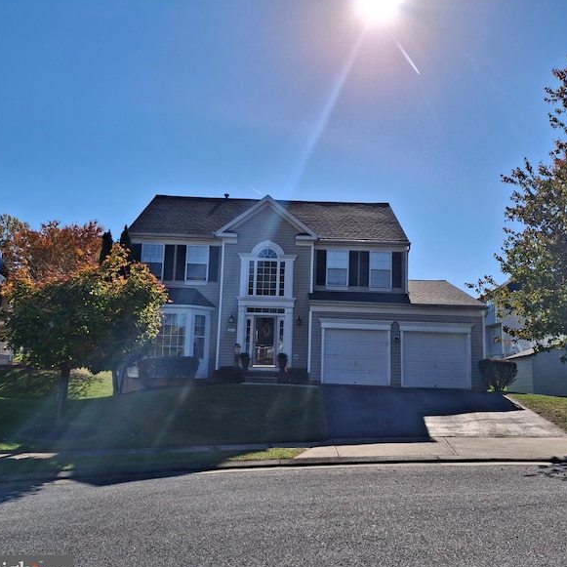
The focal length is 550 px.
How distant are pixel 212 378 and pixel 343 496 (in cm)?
1536

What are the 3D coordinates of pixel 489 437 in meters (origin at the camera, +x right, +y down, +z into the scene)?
(4.92, 3.68, 13.26)

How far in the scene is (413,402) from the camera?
18.0m

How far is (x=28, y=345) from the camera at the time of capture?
1329 centimetres

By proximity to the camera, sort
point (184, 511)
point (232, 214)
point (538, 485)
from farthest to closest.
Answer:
1. point (232, 214)
2. point (538, 485)
3. point (184, 511)

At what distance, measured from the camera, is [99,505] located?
24.3 ft

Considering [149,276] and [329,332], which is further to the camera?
[329,332]

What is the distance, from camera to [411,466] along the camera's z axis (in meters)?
9.97

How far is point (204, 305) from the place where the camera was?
22.8m

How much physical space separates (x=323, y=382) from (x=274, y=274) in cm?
489

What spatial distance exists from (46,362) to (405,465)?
8792 millimetres

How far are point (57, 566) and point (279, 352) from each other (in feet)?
58.0

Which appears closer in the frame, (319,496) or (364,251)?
(319,496)

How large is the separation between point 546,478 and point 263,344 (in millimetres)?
17208

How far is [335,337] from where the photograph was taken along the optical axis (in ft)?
74.5

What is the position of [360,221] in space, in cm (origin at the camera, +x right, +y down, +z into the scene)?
(358, -290, 2565)

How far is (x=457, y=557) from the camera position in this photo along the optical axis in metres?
5.25

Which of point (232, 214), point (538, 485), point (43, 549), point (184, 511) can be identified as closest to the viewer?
point (43, 549)

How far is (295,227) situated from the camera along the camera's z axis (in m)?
23.7

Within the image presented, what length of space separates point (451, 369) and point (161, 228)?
45.0 feet

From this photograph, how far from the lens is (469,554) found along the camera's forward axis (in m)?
5.32

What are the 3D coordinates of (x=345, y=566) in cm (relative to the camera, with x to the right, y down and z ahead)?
(57, 257, 507)

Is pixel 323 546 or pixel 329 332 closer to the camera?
pixel 323 546
